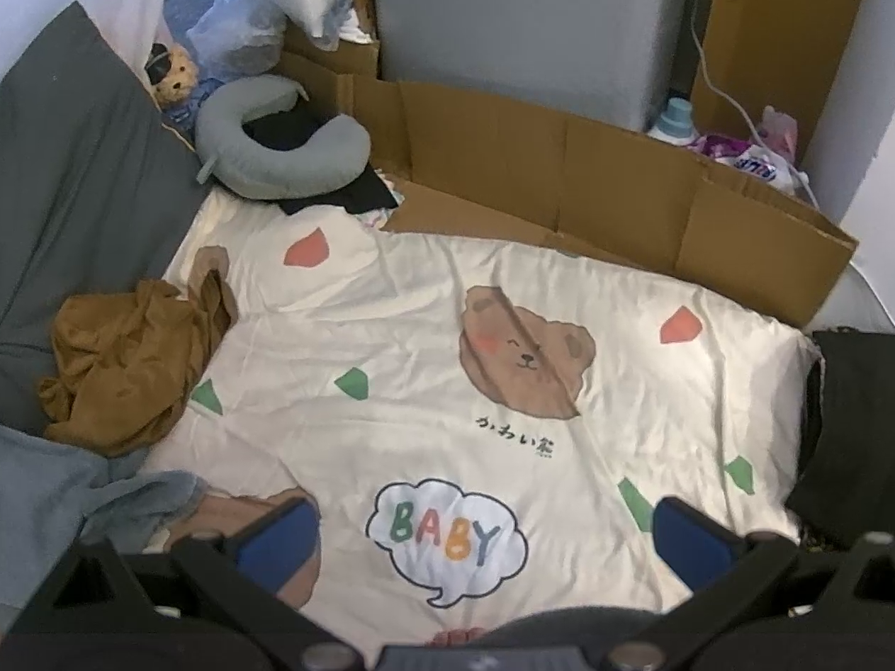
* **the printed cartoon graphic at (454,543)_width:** 137 mm
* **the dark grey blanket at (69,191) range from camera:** 531 mm
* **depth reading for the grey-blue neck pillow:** 715 mm
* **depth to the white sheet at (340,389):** 662 mm
